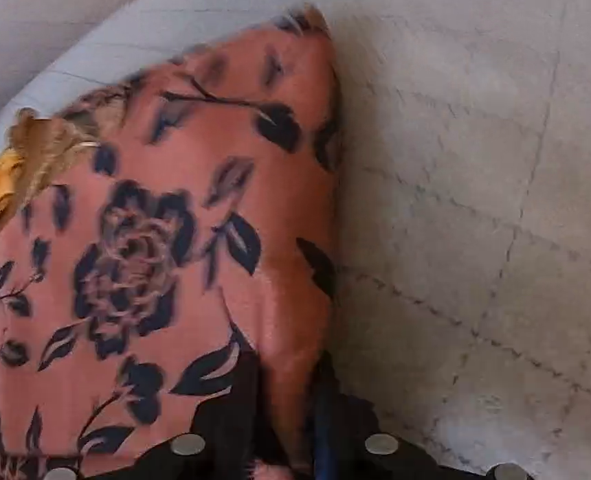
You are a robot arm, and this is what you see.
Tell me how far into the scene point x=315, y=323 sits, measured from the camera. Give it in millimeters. 119 millimeters.
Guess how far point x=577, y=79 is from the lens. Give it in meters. 0.151 meters.
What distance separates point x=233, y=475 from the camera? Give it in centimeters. 7.2 centimeters.
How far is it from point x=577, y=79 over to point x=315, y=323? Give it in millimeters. 159 millimeters.
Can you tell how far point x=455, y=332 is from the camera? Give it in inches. 5.5 inches.
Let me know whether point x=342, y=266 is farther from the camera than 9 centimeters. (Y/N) Y.
